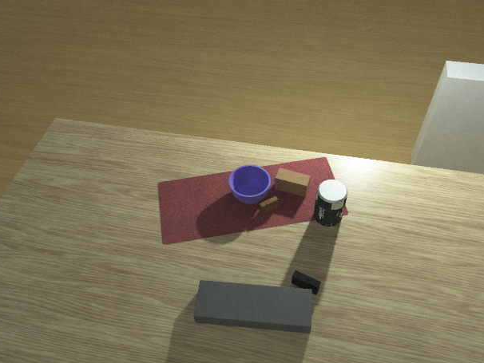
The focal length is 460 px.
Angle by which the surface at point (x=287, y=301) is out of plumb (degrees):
90°
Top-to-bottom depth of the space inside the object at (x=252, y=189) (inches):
2.2 inches
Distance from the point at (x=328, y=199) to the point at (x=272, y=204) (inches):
6.5 inches
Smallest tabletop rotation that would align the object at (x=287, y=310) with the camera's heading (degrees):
82°
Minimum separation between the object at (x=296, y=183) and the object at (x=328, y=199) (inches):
1.8 inches
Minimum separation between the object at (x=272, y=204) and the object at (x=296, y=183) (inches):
1.8 inches
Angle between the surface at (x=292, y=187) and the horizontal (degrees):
89°
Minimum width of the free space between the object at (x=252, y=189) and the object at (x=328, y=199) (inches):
4.9 inches
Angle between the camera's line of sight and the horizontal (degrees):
50°
